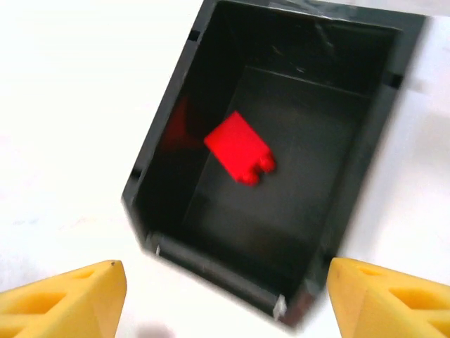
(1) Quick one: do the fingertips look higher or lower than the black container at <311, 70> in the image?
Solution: lower
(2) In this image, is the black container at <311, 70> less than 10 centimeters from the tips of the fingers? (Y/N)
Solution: N
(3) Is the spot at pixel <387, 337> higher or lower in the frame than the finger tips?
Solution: lower
